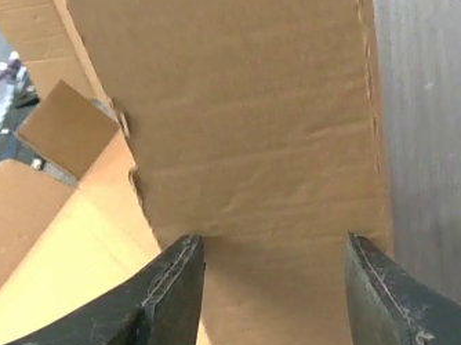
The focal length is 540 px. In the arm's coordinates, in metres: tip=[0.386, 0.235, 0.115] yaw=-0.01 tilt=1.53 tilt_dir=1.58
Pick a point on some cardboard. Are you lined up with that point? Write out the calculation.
Cardboard: at (227, 32)
Going straight down, the gripper lands at: (268, 245)
Gap right in the image ≈ 0.019 m, after correcting for the viewing angle (in raw pixels, the point is left of the landing spot)
Gap up in the image ≈ 0.019 m
Image right, in the arm's axes = (cos(yaw), sin(yaw)) = (cos(-0.01), sin(-0.01)) = (1.000, -0.010)
Image up, in the arm's axes = (-sin(yaw), cos(yaw)) = (0.010, 1.000)
Move = gap right × image right + gap up × image up = 0.019 × (1.000, -0.010) + 0.019 × (0.010, 1.000) = (0.019, 0.019) m
New position = tip + move = (0.386, 0.235) + (0.019, 0.019) = (0.405, 0.254) m
Length of the move = √(0.019² + 0.019²) = 0.027 m
Lined up (within 0.02 m)? 0.027 ≥ 0.02, so no
